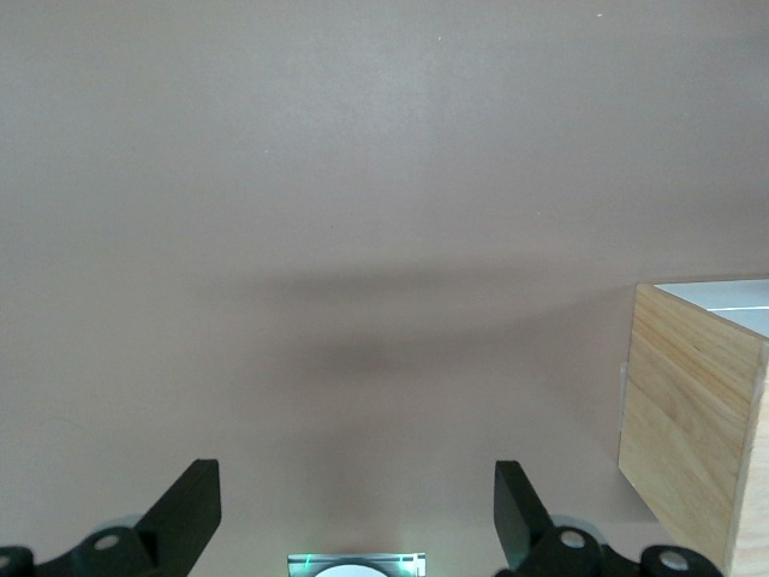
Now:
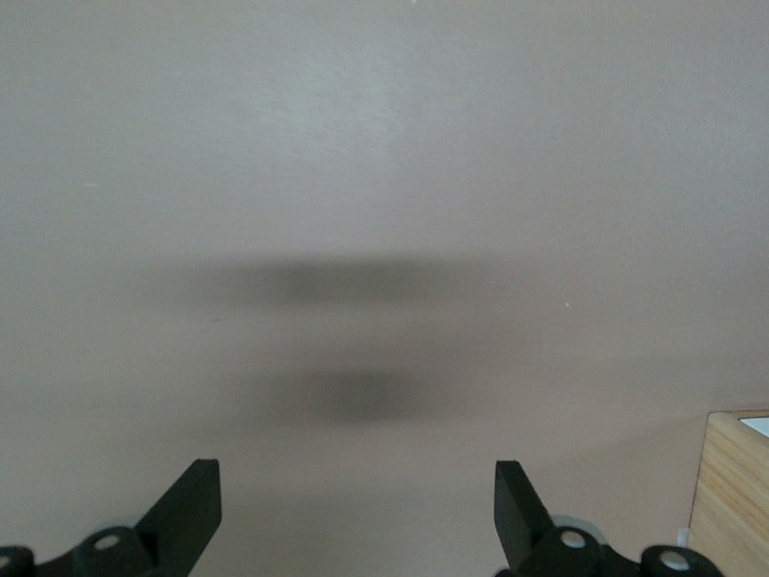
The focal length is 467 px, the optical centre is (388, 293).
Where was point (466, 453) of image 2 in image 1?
[478, 307]
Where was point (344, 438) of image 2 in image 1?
[404, 296]
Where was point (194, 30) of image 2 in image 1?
[320, 65]
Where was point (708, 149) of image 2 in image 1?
[620, 113]
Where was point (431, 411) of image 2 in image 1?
[456, 280]
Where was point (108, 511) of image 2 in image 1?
[271, 341]
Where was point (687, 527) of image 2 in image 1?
[627, 361]
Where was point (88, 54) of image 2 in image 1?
[266, 82]
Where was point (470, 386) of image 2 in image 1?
[479, 264]
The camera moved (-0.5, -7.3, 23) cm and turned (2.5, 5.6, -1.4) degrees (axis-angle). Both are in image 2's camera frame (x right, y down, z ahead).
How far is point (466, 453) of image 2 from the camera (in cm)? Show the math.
Same point in image 1: (478, 307)
Lens distortion: small
With the camera's turn undone = (478, 307) rotated by (-2.5, -5.6, 1.4) degrees = (431, 329)
Disparity in y = 329 − 453 = -124 px
Pixels from centre = 329 − 293 = 36 px
Depth = (focal length × move down − pixels from centre × move ahead) ÷ disparity = (467 × (-7.3) − 36 × 23) ÷ (-124) = (-3409.1 − 828) ÷ (-124) = -4237.1 ÷ (-124) = 34.2 cm
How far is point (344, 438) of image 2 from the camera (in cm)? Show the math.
Same point in image 1: (404, 296)
Lens distortion: small
With the camera's turn undone = (404, 296) rotated by (-2.5, -5.6, 1.4) degrees = (358, 316)
Disparity in y = 316 − 438 = -122 px
Pixels from centre = 316 − 293 = 23 px
Depth = (focal length × move down − pixels from centre × move ahead) ÷ disparity = (467 × (-7.3) − 23 × 23) ÷ (-122) = (-3409.1 − 529) ÷ (-122) = -3938.1 ÷ (-122) = 32.3 cm
